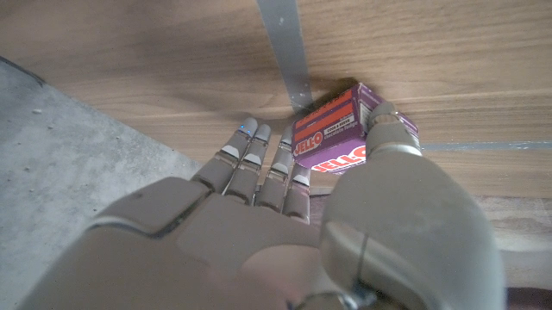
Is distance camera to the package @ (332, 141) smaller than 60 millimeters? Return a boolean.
false
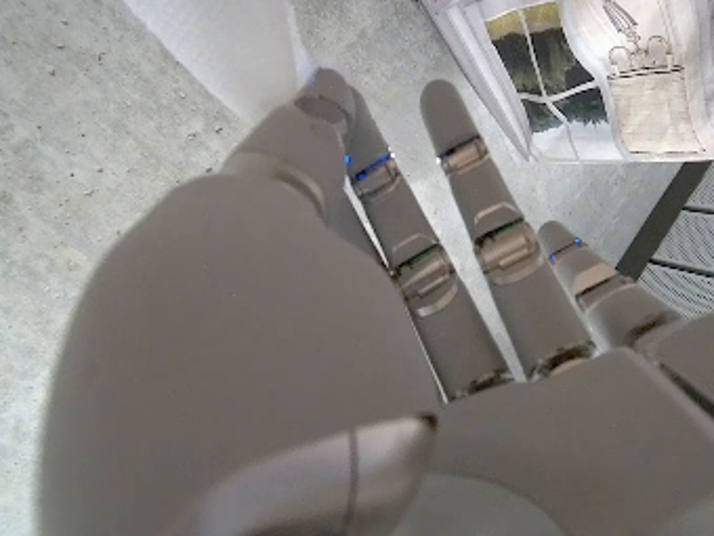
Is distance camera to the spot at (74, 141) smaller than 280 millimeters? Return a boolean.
false
